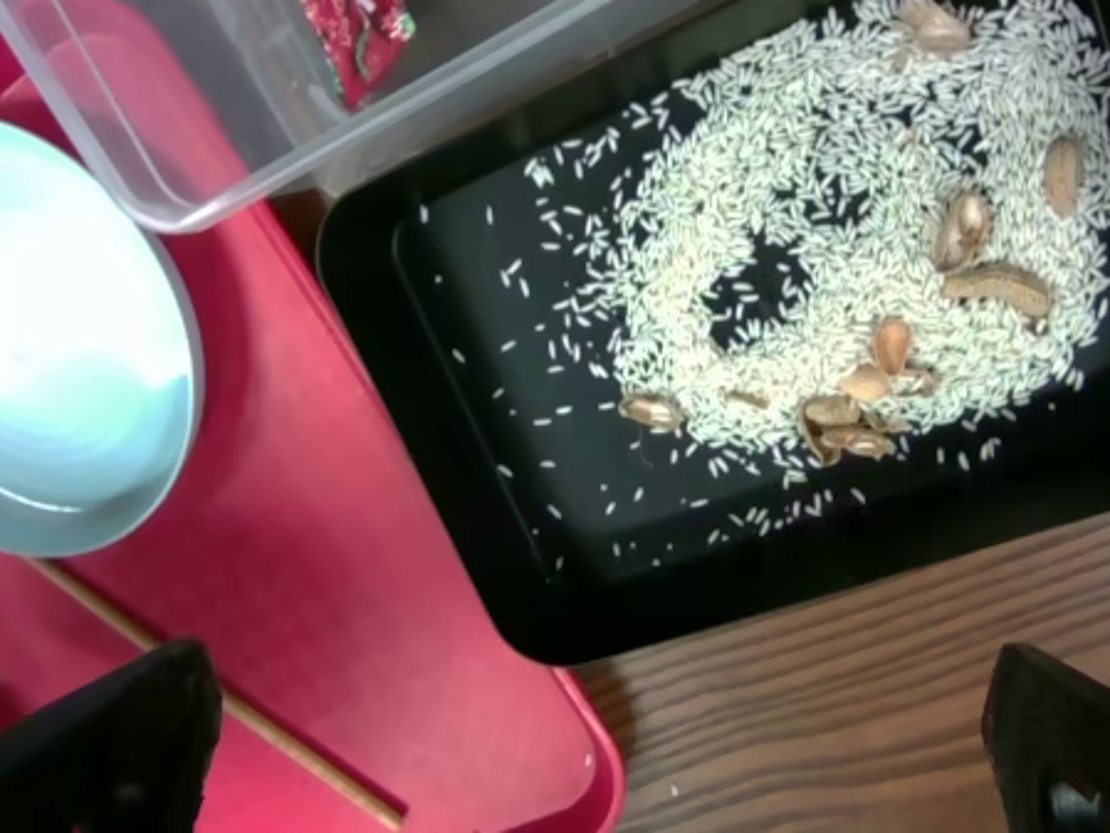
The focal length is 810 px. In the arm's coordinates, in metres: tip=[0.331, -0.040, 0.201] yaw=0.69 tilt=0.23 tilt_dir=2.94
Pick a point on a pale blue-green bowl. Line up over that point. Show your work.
Pale blue-green bowl: pixel (11, 349)
Where the gripper would land: (685, 343)
Gap right in the image ≈ -0.290 m
Gap up in the image ≈ -0.014 m
Image right, in the arm's axes = (cos(yaw), sin(yaw)) = (cos(0.69), sin(0.69)) = (0.771, 0.637)
Image up, in the arm's axes = (-sin(yaw), cos(yaw)) = (-0.637, 0.771)
Move = gap right × image right + gap up × image up = -0.290 × (0.771, 0.637) + (-0.014) × (-0.637, 0.771) = (-0.215, -0.196) m
New position = tip + move = (0.331, -0.040) + (-0.215, -0.196) = (0.116, -0.236) m
Length of the move = √((-0.215)² + (-0.196)²) = 0.291 m
Already lined up (within 0.02 m)? 0.291 ≥ 0.02, so no
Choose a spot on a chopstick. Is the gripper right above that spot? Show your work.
Chopstick: pixel (77, 589)
Where the gripper would land: (685, 343)
Gap right in the image ≈ -0.280 m
Gap up in the image ≈ -0.129 m
Image right, in the arm's axes = (cos(yaw), sin(yaw)) = (cos(0.69), sin(0.69)) = (0.771, 0.637)
Image up, in the arm's axes = (-sin(yaw), cos(yaw)) = (-0.637, 0.771)
Move = gap right × image right + gap up × image up = -0.280 × (0.771, 0.637) + (-0.129) × (-0.637, 0.771) = (-0.134, -0.278) m
New position = tip + move = (0.331, -0.040) + (-0.134, -0.278) = (0.197, -0.318) m
Length of the move = √((-0.134)² + (-0.278)²) = 0.309 m
Lined up (within 0.02 m)? 0.309 ≥ 0.02, so no
